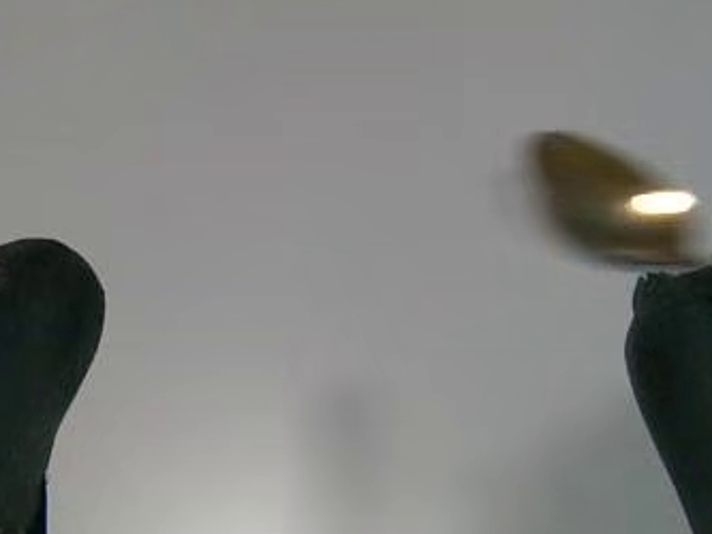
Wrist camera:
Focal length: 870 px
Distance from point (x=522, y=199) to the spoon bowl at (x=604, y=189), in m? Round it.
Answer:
0.05
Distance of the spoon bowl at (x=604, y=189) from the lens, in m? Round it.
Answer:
0.24
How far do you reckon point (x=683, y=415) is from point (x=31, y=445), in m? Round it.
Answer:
0.07
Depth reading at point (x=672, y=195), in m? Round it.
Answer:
0.24
